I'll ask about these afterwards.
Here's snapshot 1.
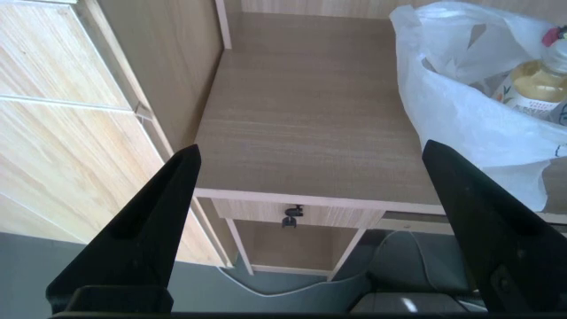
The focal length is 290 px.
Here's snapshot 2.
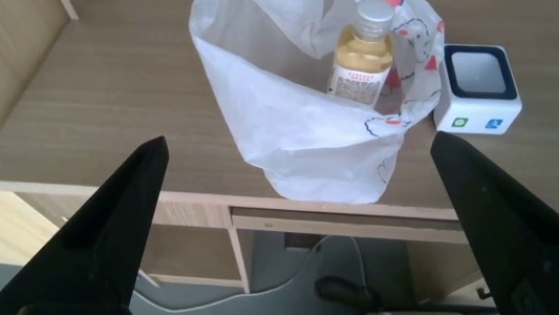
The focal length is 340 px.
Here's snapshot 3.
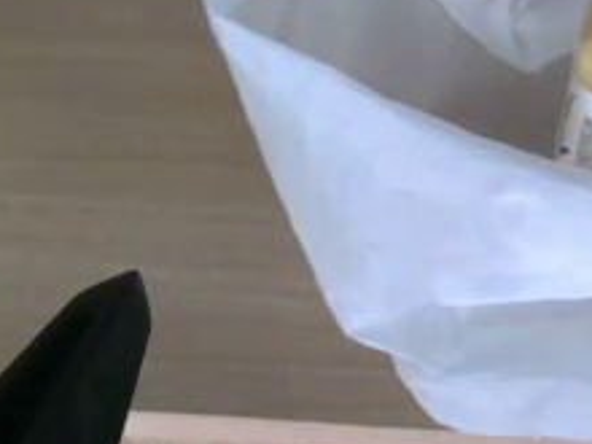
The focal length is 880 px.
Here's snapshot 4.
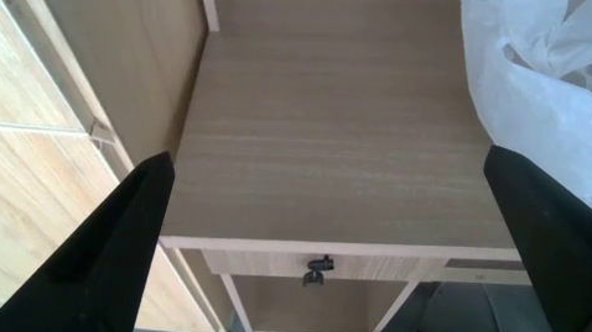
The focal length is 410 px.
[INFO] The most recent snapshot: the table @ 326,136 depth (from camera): 0.488 meters
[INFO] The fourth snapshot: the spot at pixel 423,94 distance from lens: 0.532 meters
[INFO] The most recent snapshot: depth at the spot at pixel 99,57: 0.334 meters
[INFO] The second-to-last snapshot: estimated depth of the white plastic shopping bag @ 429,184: 0.312 meters
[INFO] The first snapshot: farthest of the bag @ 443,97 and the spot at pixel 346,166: the spot at pixel 346,166
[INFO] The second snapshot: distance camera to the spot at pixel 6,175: 0.425 meters
